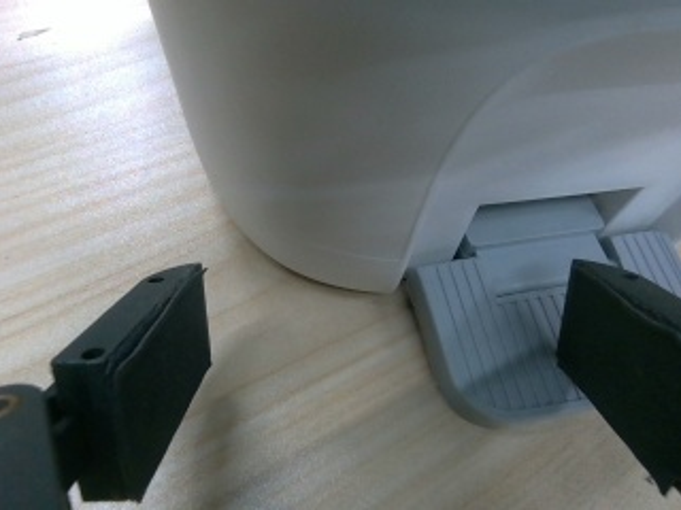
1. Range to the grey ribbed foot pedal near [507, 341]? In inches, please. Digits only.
4.1
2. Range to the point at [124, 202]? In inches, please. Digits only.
5.3
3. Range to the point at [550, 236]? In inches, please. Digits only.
4.5
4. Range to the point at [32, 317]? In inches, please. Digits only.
4.4
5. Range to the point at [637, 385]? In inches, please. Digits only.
2.8
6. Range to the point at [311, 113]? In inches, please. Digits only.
2.8
